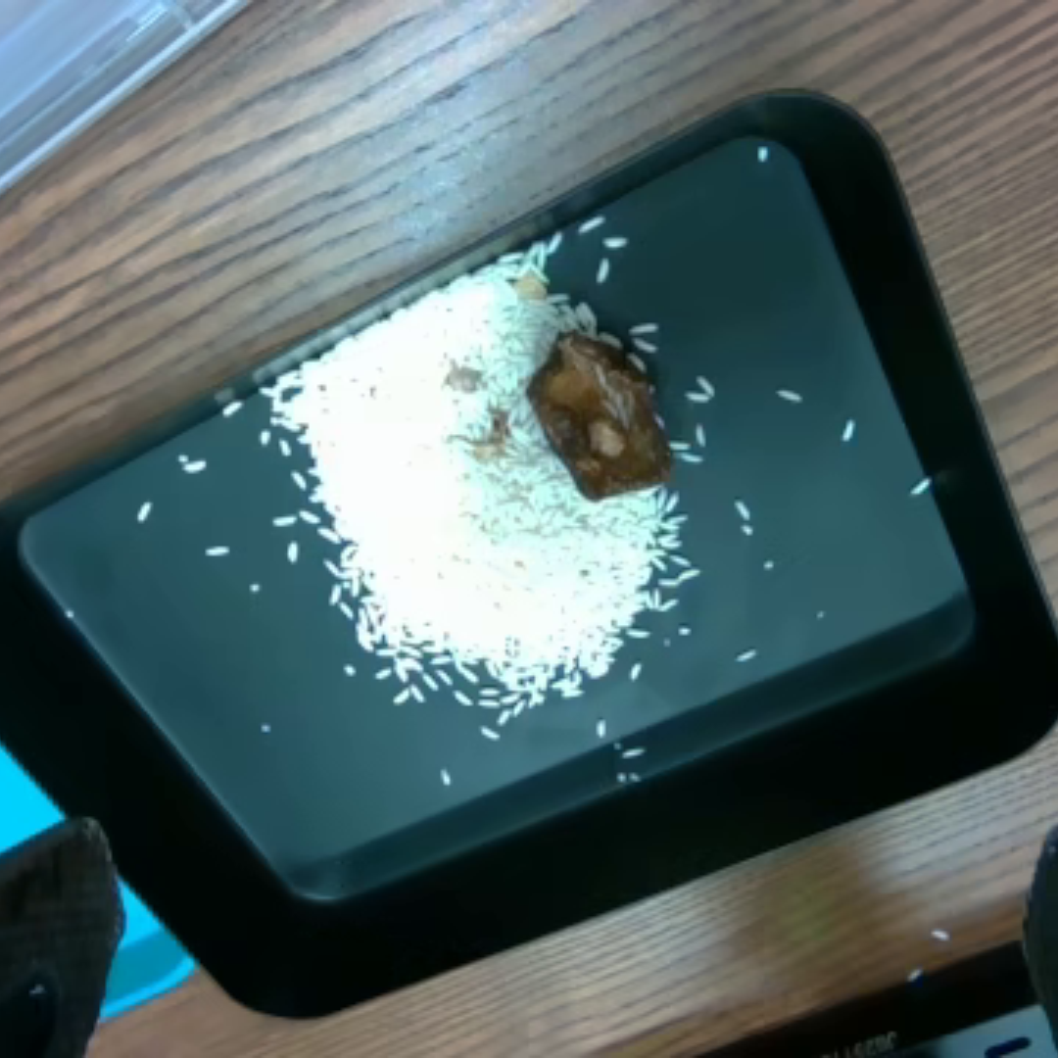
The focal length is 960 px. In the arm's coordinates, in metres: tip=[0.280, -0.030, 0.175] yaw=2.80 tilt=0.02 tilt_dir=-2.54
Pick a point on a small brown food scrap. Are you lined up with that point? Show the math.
Small brown food scrap: at (592, 395)
Going straight down, the gripper lands at: (565, 409)
Gap right in the image ~ 0.007 m
Gap up in the image ~ 0.004 m
Image right, in the arm's axes = (cos(yaw), sin(yaw)) = (cos(2.80), sin(2.80)) = (-0.942, 0.335)
Image up, in the arm's axes = (-sin(yaw), cos(yaw)) = (-0.335, -0.942)
Move = gap right * image right + gap up * image up = 0.007 * (-0.942, 0.335) + 0.004 * (-0.335, -0.942) = (-0.008, -0.001) m
Target = tip + move = (0.280, -0.030) + (-0.008, -0.001) = (0.272, -0.031) m
Length of the move = sqrt((-0.008)**2 + (-0.001)**2) = 0.008 m
Lined up (within 0.02 m)? 0.008 < 0.02, so yes
